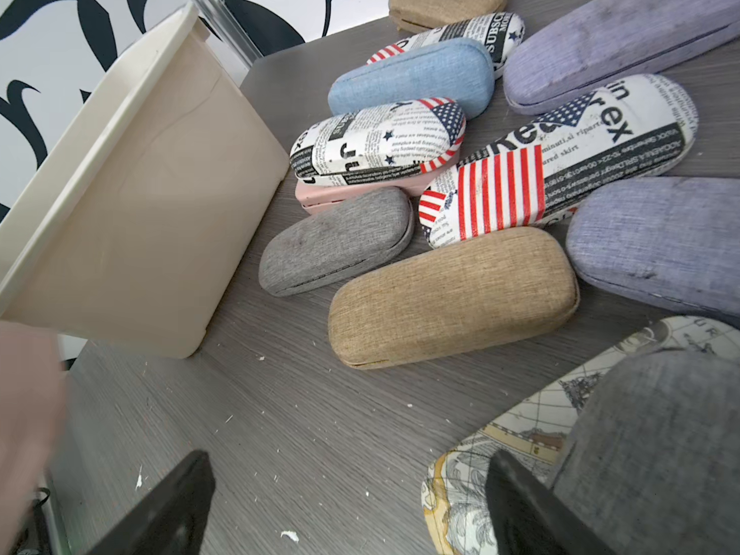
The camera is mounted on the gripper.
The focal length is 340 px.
<question>Imagine the robot picked up the grey case at (688, 453) and placed it at the tan case at (453, 298). Would it have moved the object closer to the camera or farther from the camera?</question>
<answer>farther</answer>
<question>The tan case at (453, 298) is fixed in place; which horizontal direction should the grey case at (688, 453) be shifted to reach it?</question>
<answer>left</answer>
<question>Toward the tan case at (453, 298) in the image: is the grey case at (688, 453) moved up or down?</question>
<answer>up</answer>
